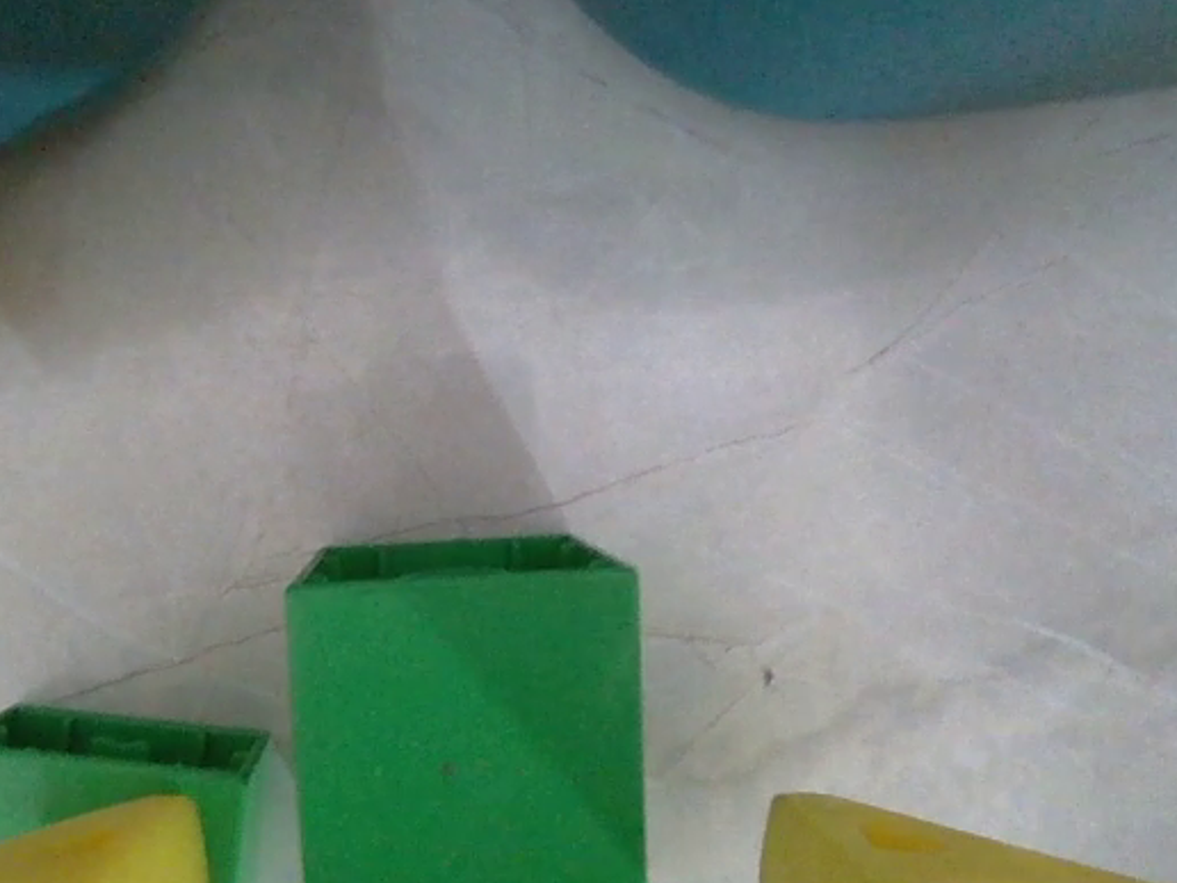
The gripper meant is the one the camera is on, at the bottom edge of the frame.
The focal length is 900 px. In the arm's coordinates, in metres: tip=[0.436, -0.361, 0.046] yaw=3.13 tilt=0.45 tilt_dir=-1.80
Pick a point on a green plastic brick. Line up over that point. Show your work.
Green plastic brick: at (466, 754)
Going straight down, the gripper lands at: (482, 843)
Error right in the image ~ -0.002 m
Error up in the image ~ 0.013 m
Image right, in the arm's axes = (cos(yaw), sin(yaw)) = (cos(3.13), sin(3.13)) = (-1.000, 0.012)
Image up, in the arm's axes = (-sin(yaw), cos(yaw)) = (-0.012, -1.000)
Move = error right * image right + error up * image up = -0.002 * (-1.000, 0.012) + 0.013 * (-0.012, -1.000) = (0.002, -0.013) m
Goal = tip + move = (0.436, -0.361) + (0.002, -0.013) = (0.438, -0.374) m
Length of the move = sqrt(0.002**2 + (-0.013)**2) = 0.013 m
Lined up to begin with (within 0.02 m)? 0.013 < 0.02, so yes
